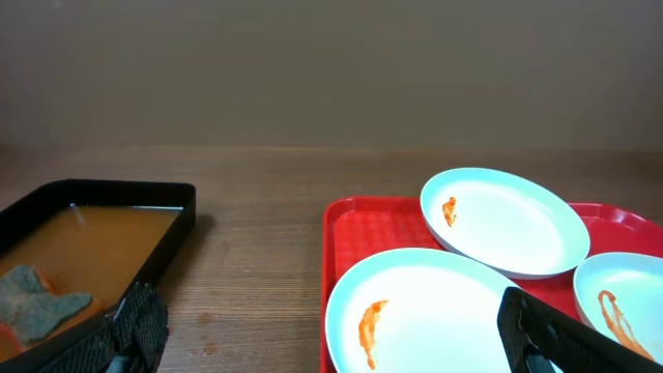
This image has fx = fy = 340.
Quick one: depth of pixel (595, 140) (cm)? 65.2 cm
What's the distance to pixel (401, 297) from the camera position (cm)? 31.2 cm
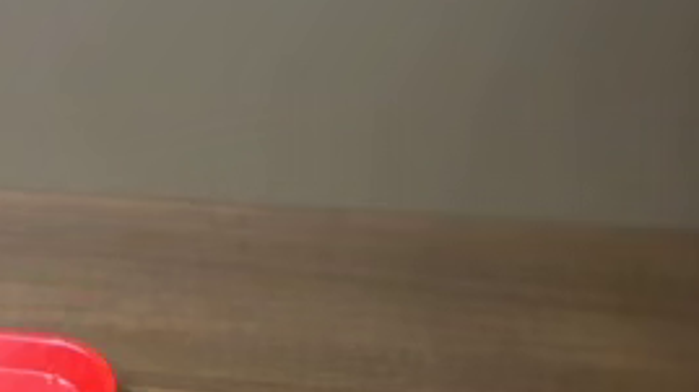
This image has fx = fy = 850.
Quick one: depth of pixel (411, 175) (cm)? 62.9 cm
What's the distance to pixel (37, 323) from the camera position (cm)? 44.9 cm
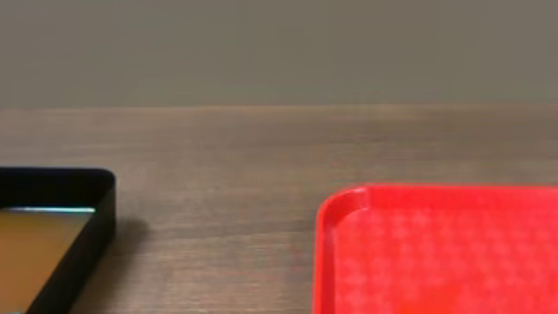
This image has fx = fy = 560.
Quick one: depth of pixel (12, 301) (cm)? 35.2 cm
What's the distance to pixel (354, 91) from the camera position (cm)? 60.7 cm
